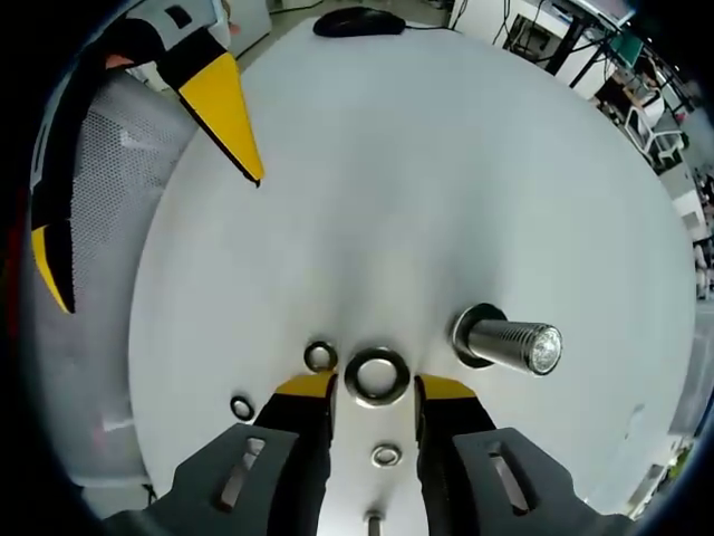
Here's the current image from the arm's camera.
<question>So how far away from us is the large washer located at x=376, y=377 in this picture (meters)? Answer in JSON.</question>
<answer>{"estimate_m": 0.118}</answer>
<question>how far behind the large bolt located at x=508, y=343, depth-wise, is pixel x=520, y=315 (meters)? Answer in JSON.</question>
<answer>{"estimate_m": 0.049}</answer>
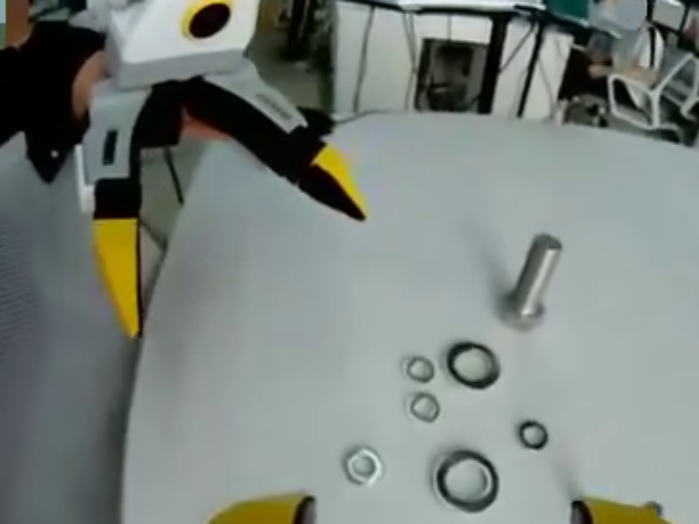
<question>So how far away from us is pixel x=646, y=230 in this picture (meters)? Answer in JSON.</question>
<answer>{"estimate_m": 0.349}</answer>
<question>how far behind the large washer located at x=466, y=480, depth-wise, is pixel x=599, y=264 (meters)? Answer in JSON.</question>
<answer>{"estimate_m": 0.125}</answer>
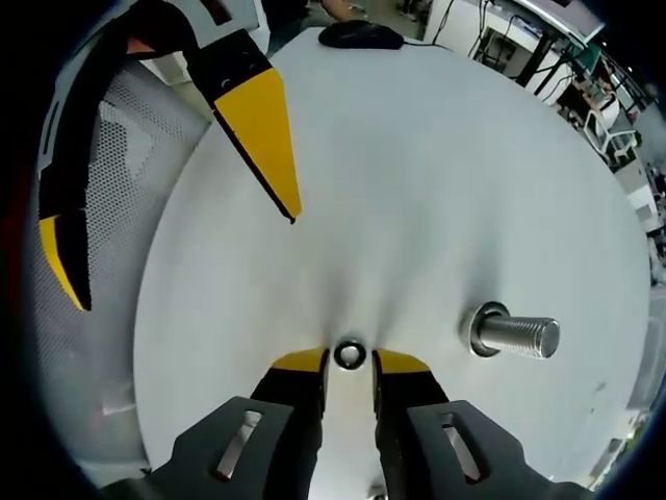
<question>So how far away from us is the upright bolt located at x=510, y=335 in this picture (meters)? Answer in JSON.</question>
<answer>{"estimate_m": 0.078}</answer>
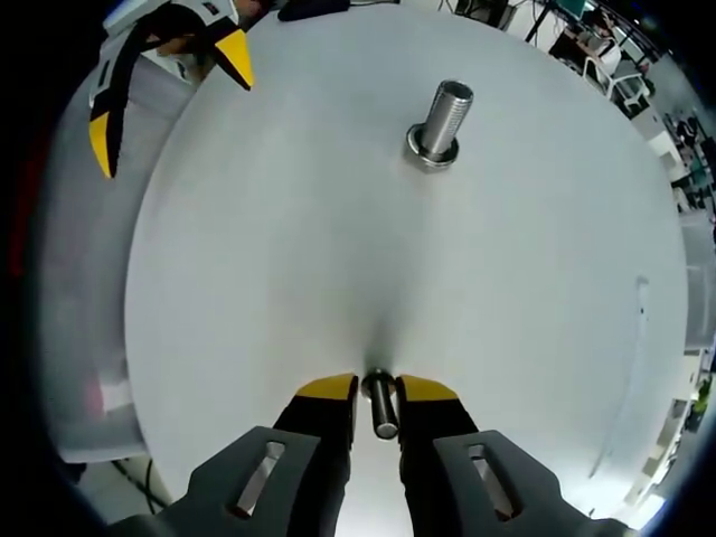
<question>So how far away from us is pixel x=533, y=153 in this picture (meters)? Answer in JSON.</question>
<answer>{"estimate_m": 0.157}</answer>
